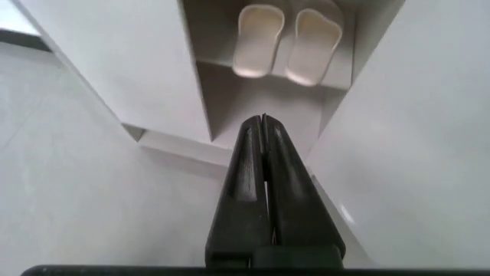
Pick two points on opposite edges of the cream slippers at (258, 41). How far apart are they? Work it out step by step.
Real size ≈ 8.4 cm
Opposite edges: (238, 38), (278, 44)
Size in the image = √((278 − 238)² + (44 − 38)²) = 40 px
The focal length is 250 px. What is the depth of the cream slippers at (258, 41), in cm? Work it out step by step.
Distance = focal length × real size ÷ size in the image = 250 × 8.4 ÷ 40 = 52.5 cm
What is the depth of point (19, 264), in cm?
72.4
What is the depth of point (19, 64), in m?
1.050
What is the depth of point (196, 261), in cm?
72.6
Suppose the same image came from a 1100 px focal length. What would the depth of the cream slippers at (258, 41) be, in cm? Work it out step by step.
Distance = focal length × real size ÷ size in the image = 1100 × 8.4 ÷ 40 = 231.0 cm
